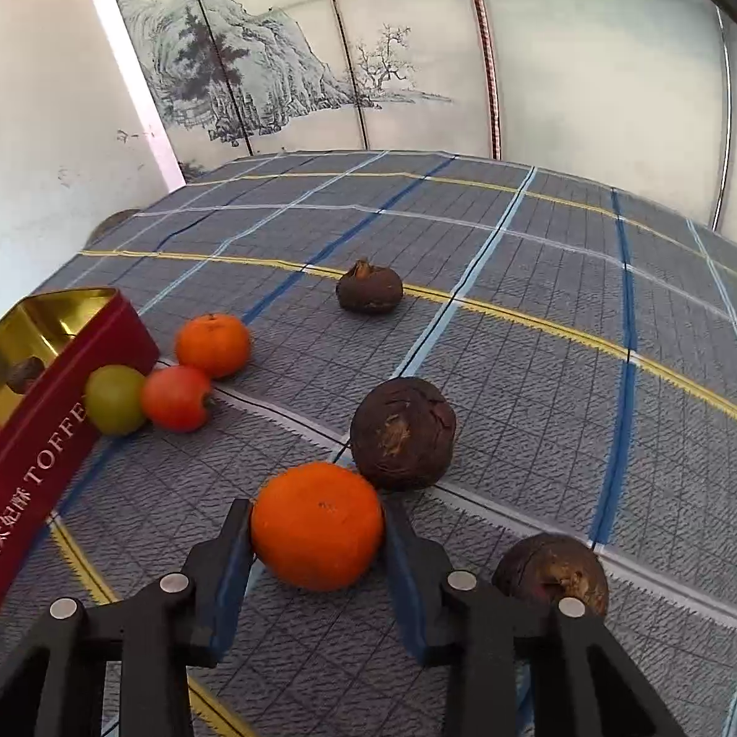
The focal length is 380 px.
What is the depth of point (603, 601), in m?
0.07
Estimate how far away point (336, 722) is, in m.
0.09
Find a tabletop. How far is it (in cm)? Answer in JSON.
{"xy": [534, 340], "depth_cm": 16.5}
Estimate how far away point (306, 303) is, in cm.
22.0
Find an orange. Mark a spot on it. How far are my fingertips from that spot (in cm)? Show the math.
Where the fingertips would meet: at (318, 518), depth ≈ 12.9 cm
Orange: at (316, 525), depth ≈ 10.0 cm
Forward = object depth - fingertip depth = 10.0 - 12.9 = -2.9 cm
Right of the fingertips ≈ -0.1 cm
Down from the fingertips ≈ -0.6 cm
Total distance = √(forward² + right² + down²) = √((-2.9)² + (-0.1)² + (-0.6)²) = 3.0 cm
